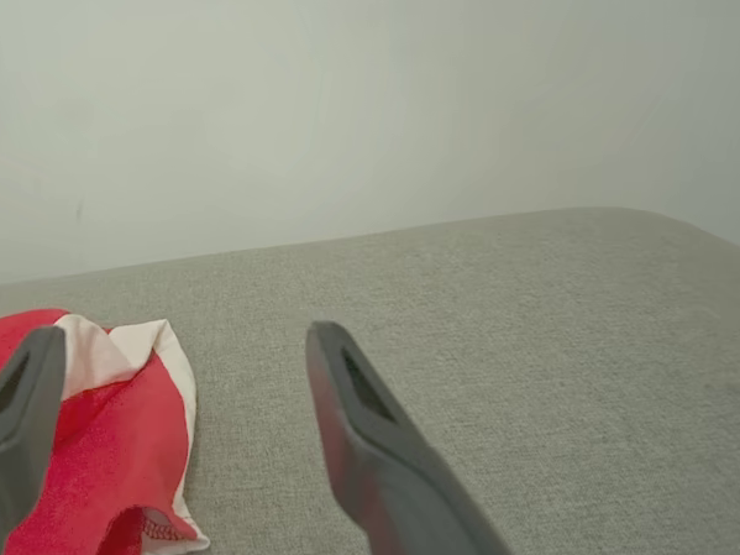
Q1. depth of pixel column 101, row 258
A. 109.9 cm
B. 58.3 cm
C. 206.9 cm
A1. B

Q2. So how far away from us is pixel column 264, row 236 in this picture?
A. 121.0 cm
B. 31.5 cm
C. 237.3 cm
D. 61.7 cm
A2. D

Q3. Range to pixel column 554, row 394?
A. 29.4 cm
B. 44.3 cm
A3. A

